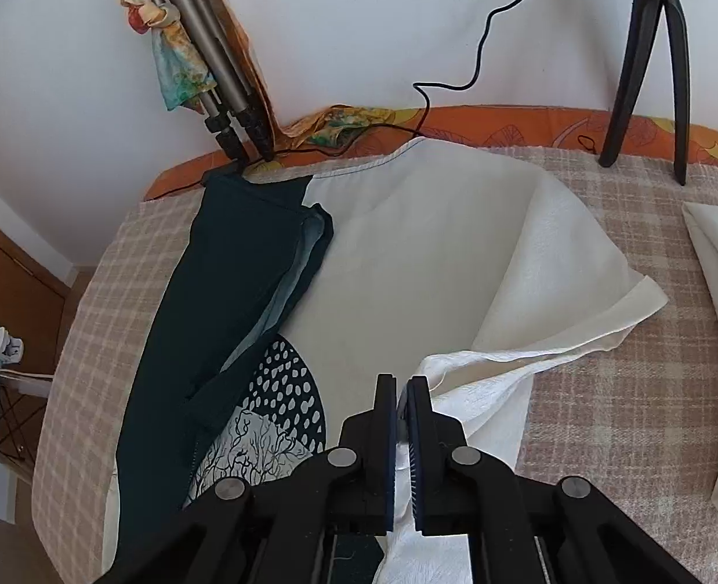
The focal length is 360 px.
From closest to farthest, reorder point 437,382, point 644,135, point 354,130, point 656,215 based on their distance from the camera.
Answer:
point 437,382 → point 656,215 → point 644,135 → point 354,130

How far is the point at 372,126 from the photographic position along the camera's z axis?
0.353m

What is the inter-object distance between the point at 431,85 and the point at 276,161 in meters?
0.187

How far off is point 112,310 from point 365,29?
0.432 metres

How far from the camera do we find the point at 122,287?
0.394 m

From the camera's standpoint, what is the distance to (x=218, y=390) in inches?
8.97

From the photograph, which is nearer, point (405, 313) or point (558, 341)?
point (558, 341)

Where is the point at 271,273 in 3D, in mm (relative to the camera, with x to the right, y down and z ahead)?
(-68, -15, 275)

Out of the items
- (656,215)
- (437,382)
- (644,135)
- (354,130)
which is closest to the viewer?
(437,382)

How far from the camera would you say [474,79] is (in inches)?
11.65

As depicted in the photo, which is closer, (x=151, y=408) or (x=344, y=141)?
(x=151, y=408)

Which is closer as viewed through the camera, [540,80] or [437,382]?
[437,382]

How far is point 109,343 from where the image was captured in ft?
1.143

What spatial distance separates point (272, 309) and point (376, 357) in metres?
0.088

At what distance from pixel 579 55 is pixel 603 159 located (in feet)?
0.375

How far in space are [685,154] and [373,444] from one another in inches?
12.13

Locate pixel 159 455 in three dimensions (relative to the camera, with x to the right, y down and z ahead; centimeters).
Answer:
(-16.1, 12.6, 23.1)

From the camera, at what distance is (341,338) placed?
236 mm

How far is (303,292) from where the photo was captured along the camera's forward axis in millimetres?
263

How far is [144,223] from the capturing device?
0.454 meters

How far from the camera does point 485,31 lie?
0.248 m

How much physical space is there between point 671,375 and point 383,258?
0.688 feet

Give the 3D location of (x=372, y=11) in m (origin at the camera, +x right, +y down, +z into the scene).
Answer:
(0.005, -0.263, 0.263)
